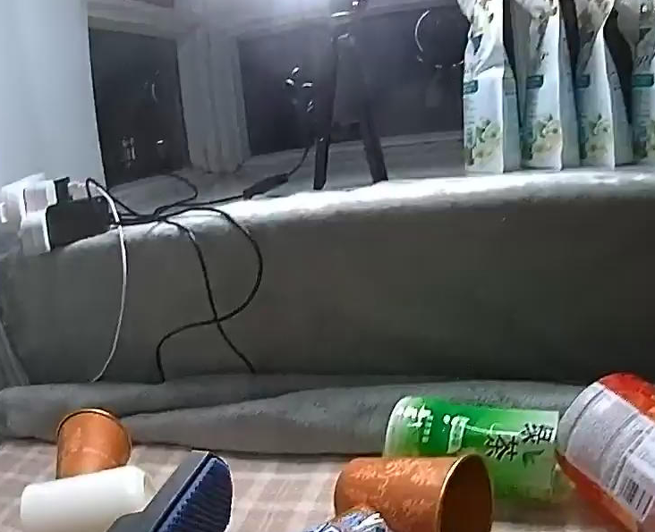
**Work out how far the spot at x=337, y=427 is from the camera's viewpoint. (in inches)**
16.9 inches

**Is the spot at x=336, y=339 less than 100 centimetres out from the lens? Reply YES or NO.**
YES

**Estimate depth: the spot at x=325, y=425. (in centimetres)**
43.4 centimetres

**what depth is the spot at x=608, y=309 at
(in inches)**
15.5 inches

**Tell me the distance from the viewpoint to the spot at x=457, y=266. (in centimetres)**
42.2 centimetres

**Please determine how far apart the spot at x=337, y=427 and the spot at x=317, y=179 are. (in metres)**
0.251 metres

